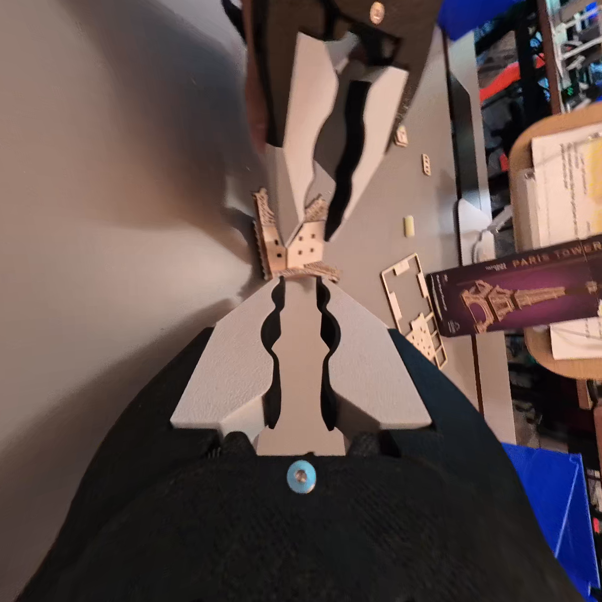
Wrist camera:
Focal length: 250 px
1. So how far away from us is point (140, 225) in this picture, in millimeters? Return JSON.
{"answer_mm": 151}
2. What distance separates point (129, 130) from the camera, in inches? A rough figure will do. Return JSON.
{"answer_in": 6}
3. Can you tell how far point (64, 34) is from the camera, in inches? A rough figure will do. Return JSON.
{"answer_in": 5}
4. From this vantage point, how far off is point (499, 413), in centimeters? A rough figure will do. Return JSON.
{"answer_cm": 48}
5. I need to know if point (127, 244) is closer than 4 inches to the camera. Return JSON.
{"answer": false}
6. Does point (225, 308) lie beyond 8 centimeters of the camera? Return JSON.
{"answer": true}
